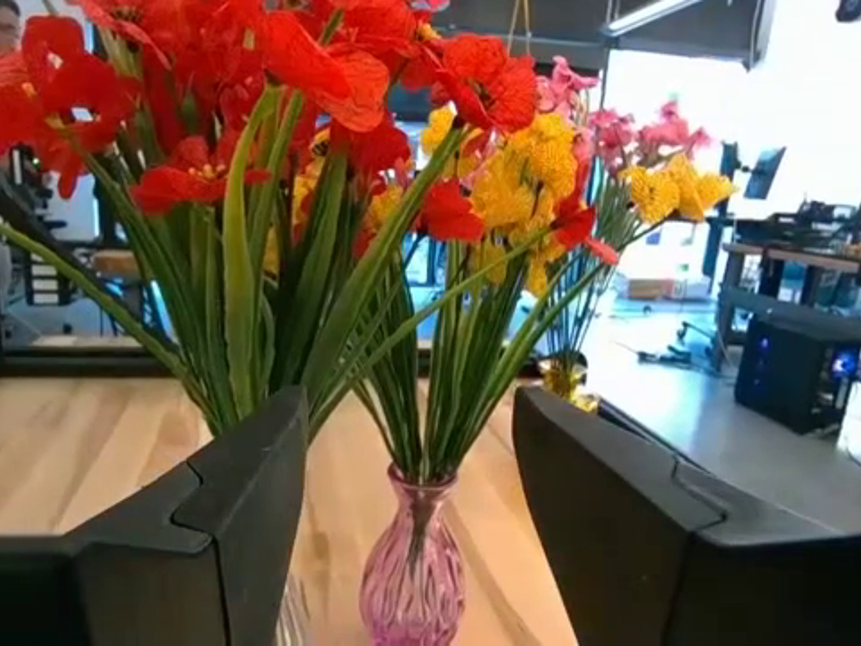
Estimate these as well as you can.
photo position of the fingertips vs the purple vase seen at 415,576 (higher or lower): Higher.
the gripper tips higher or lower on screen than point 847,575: Higher.
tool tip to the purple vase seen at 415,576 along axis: 5 in.
